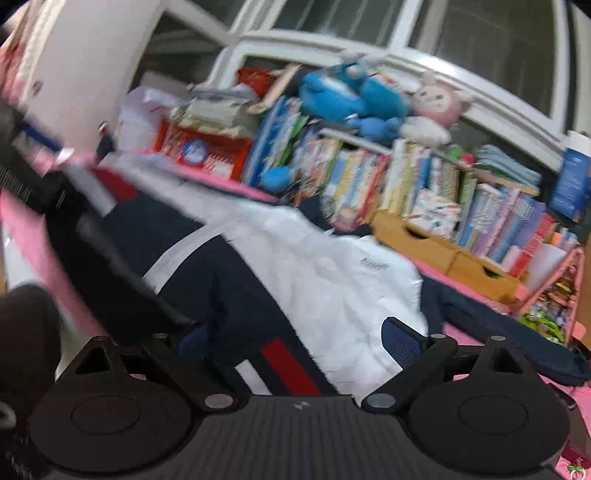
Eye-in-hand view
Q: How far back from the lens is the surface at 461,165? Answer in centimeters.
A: 65.5 cm
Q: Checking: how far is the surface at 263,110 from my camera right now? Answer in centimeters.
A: 70.6 cm
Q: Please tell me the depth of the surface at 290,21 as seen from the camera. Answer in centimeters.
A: 86.4 cm
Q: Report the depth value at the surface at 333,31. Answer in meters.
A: 0.849 m
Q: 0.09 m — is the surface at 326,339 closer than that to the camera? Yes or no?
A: no
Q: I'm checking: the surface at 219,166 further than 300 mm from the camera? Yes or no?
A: yes
